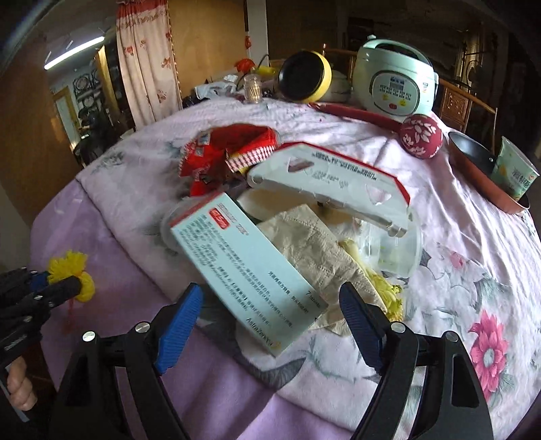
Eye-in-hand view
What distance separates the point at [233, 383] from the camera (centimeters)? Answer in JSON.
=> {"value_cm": 10}
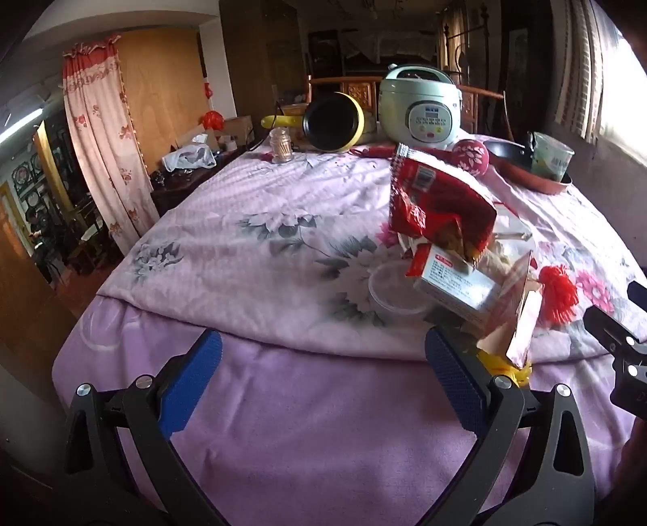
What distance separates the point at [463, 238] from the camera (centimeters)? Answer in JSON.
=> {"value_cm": 18}
